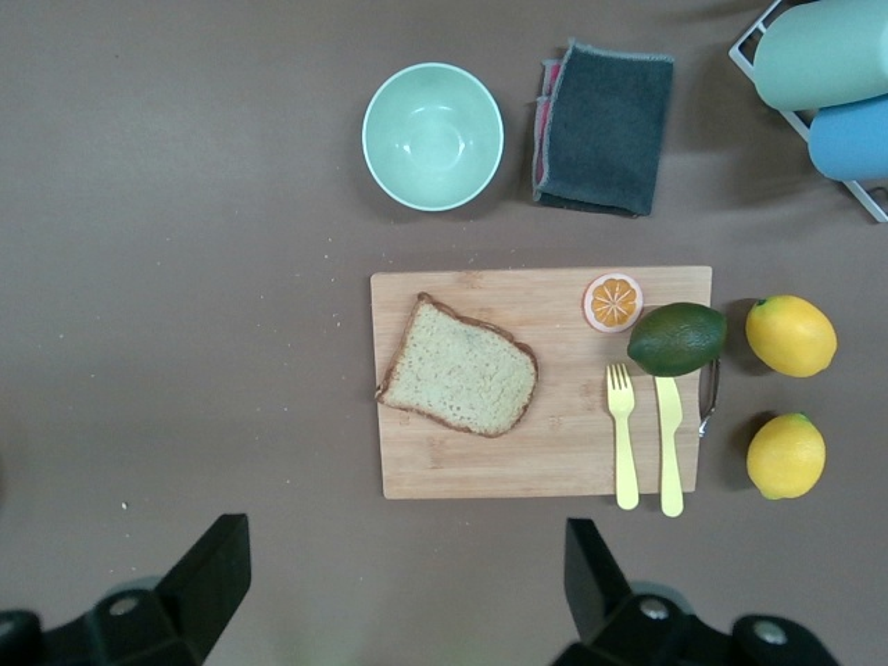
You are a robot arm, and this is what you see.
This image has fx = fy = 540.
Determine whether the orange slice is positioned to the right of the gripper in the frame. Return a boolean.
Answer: True
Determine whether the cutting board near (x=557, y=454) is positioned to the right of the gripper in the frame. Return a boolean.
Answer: True
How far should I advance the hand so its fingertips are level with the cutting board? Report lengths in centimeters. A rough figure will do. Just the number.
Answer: 38
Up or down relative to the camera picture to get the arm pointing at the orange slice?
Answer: up
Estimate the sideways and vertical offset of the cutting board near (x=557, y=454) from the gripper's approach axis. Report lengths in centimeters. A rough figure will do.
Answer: right 13 and down 11
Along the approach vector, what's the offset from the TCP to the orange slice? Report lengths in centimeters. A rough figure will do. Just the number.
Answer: 36
